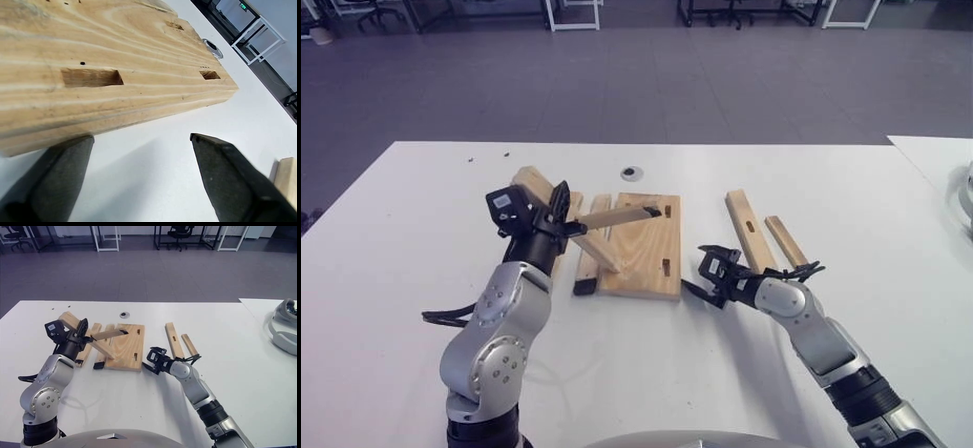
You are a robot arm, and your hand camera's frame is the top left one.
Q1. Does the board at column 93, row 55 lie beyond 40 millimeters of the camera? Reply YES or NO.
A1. YES

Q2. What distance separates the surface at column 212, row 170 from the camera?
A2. 7.4 centimeters

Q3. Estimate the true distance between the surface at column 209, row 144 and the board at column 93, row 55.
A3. 9.2 centimeters

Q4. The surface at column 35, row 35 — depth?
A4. 8.2 centimeters

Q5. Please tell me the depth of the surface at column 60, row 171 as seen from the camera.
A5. 6.2 centimeters

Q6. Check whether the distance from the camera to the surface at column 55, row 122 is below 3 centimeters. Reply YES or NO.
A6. NO

